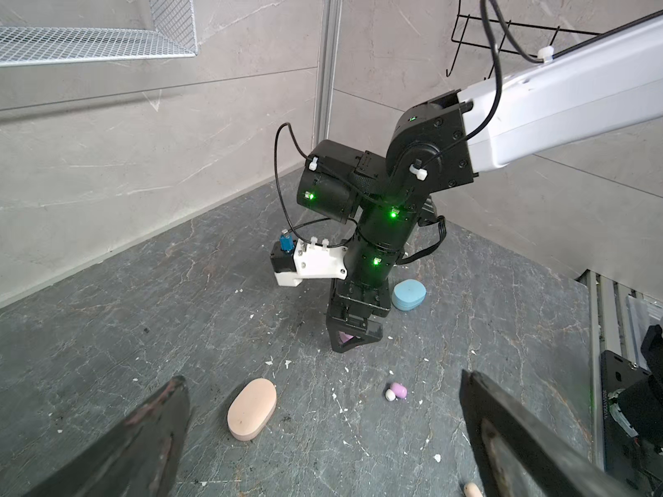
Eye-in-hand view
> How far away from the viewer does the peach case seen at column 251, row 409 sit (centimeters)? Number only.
31.4
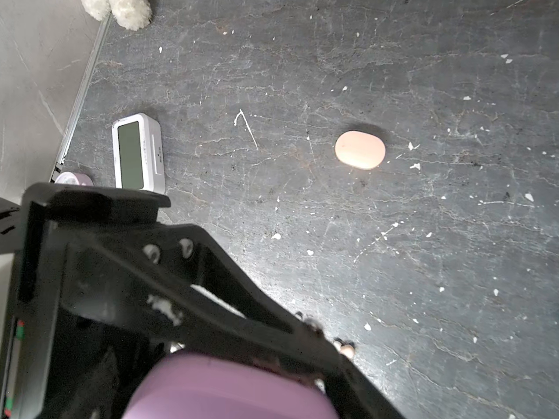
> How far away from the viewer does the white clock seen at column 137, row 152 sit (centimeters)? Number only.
45.8
